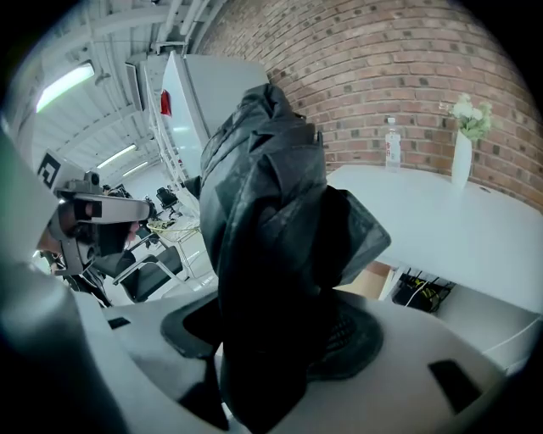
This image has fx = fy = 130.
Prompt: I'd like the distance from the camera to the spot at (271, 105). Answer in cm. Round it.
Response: 7 centimeters

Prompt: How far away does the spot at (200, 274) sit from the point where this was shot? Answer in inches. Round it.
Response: 49 inches

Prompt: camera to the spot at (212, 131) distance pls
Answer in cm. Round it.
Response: 45 centimeters

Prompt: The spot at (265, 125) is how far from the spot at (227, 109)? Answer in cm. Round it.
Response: 63 centimeters

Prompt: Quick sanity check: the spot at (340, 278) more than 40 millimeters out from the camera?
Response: yes

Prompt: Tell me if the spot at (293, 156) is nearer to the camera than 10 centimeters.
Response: yes

